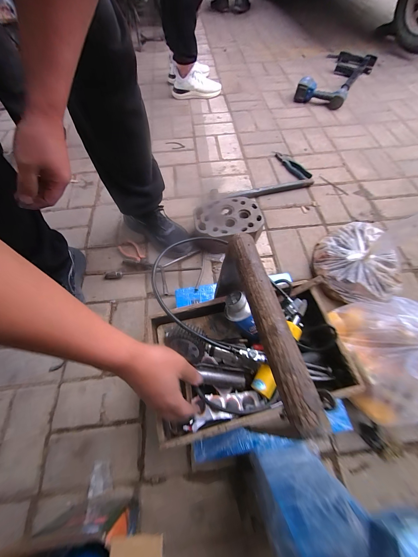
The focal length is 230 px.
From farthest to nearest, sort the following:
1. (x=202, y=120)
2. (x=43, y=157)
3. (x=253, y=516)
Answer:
(x=202, y=120) > (x=253, y=516) > (x=43, y=157)

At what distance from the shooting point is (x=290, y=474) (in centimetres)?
33.4

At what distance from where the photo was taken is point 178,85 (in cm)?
116.5

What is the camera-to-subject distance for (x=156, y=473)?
44.7cm

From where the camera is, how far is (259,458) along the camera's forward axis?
0.392 meters

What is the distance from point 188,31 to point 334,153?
0.855 meters

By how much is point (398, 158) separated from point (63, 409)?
1.453m

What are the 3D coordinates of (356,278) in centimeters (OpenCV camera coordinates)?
(37.8, -0.1, 57.7)

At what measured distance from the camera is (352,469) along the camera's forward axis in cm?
45.2

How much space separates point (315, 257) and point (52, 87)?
0.667m

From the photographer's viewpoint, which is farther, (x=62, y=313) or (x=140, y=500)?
(x=140, y=500)

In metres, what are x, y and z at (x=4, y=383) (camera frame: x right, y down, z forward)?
(-0.478, 0.246, 0.527)

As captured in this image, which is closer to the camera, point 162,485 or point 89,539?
point 89,539

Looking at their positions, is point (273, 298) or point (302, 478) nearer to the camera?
point (273, 298)

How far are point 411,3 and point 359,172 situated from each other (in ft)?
4.235

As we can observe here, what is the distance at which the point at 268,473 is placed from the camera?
349 millimetres

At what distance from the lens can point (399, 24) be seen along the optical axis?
1.330 metres

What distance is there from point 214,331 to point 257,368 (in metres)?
0.115

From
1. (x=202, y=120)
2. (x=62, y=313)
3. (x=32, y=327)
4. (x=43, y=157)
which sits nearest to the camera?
(x=32, y=327)

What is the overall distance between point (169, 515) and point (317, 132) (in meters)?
1.388

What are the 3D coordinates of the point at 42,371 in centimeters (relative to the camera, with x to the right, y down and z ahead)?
(-40.2, 22.6, 54.4)

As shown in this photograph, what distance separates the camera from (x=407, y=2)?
1.273 m

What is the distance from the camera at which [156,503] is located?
424 mm
